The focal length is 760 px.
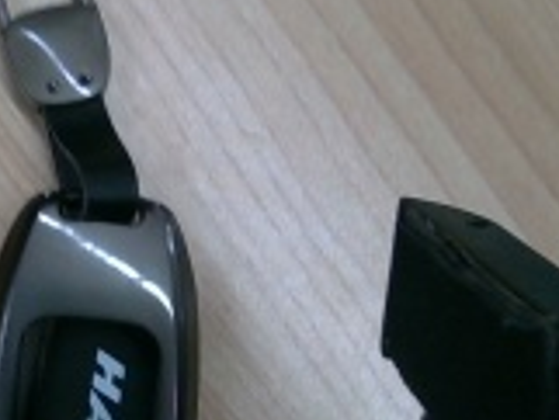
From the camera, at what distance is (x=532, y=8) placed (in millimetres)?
185

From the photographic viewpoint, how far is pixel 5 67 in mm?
153

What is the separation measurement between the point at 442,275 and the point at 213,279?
7.4 cm

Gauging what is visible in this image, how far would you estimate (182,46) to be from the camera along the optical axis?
0.535ft

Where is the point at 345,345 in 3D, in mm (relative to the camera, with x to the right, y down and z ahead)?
(13, 28, 164)

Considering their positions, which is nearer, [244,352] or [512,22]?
[244,352]

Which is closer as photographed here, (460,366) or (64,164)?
(460,366)

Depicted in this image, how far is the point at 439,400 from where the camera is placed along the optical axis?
9.4 cm

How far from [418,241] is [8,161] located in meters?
0.091

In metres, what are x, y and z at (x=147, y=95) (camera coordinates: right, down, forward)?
(-0.028, -0.025, 0.160)

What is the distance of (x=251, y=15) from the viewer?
16.8cm

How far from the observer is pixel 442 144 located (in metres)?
0.175

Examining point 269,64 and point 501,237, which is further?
point 269,64

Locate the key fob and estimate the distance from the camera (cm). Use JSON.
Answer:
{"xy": [81, 418], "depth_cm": 13.4}

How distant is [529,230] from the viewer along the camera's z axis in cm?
17.7

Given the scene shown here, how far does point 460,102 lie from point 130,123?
72mm

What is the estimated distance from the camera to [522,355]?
0.079 metres

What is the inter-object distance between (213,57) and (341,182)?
0.038 m
